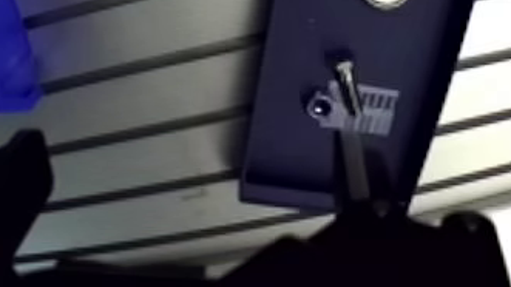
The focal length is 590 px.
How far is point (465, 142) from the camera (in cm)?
44.0
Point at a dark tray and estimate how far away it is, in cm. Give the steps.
Position in the image: (402, 40)
Edges: (264, 49), (448, 82)
Apparent size = √((448 − 264)² + (82 − 49)²) = 187 px
Actual size ≈ 12.6 cm
Distance from the camera = focal length × actual size ÷ apparent size = 590 × 12.6 ÷ 187 = 39.8 cm
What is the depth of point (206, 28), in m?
0.39
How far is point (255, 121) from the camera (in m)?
0.39
